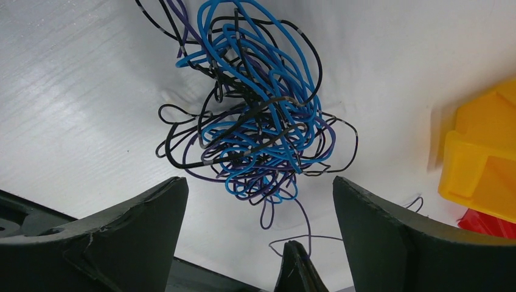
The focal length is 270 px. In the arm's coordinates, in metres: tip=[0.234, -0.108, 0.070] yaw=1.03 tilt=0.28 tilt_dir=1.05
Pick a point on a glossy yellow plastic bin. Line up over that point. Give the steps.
Glossy yellow plastic bin: pixel (473, 155)
Where the gripper would land: (253, 165)
Gap right in the image: about 0.173 m
Gap up in the image: about -0.032 m (measured parallel to the ground, though from here the point appears above the landing spot)
Image right, in the arm's axes = (cos(yaw), sin(yaw)) = (cos(1.03), sin(1.03)) = (0.515, 0.857)
Image up, in the arm's axes = (-sin(yaw), cos(yaw)) = (-0.857, 0.515)
Move = gap right * image right + gap up * image up = 0.173 * (0.515, 0.857) + (-0.032) * (-0.857, 0.515) = (0.117, 0.132) m
Goal = tip + move = (0.234, -0.108) + (0.117, 0.132) = (0.351, 0.024) m
Distance to move = sqrt(0.117^2 + 0.132^2) = 0.176 m
Lined up before the move (within 0.02 m)? 0.176 >= 0.02, so no
